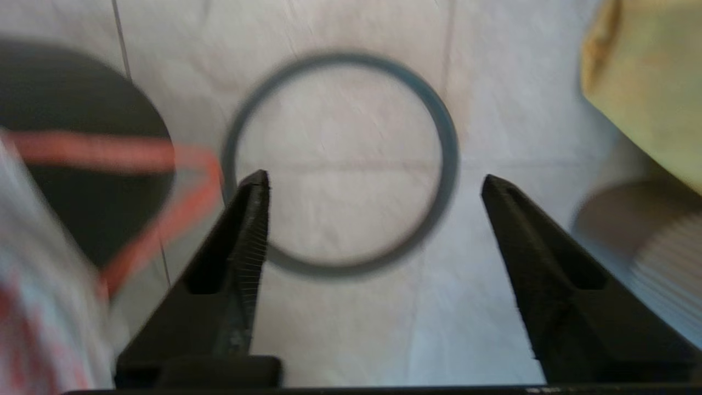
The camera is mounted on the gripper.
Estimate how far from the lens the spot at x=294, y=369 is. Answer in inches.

19.4

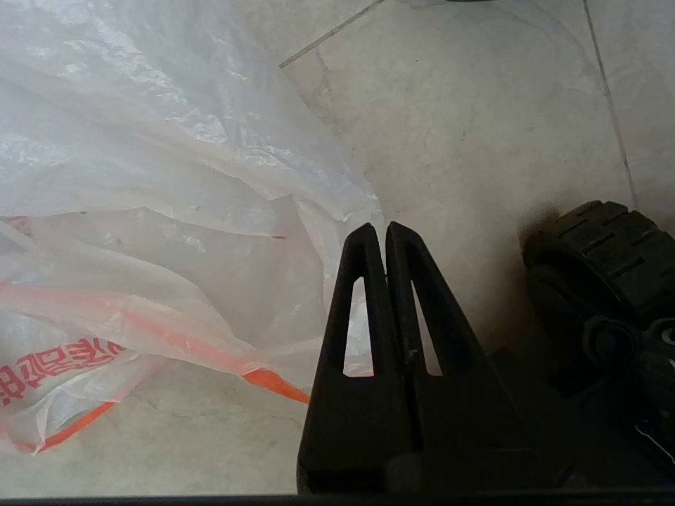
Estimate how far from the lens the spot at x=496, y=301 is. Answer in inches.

16.4

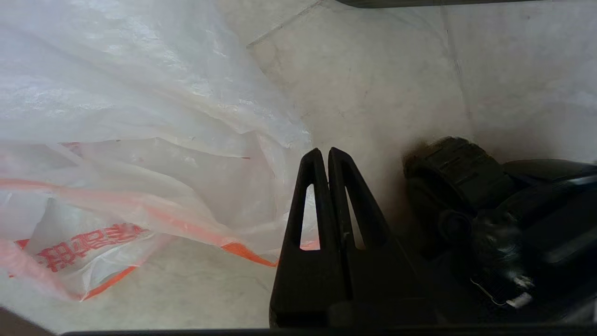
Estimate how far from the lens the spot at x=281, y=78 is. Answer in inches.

13.8

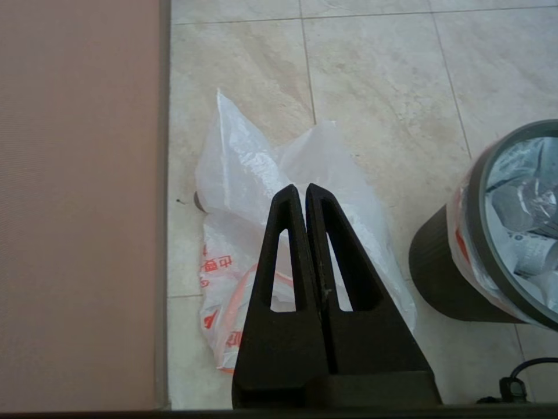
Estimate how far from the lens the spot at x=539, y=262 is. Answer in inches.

18.0

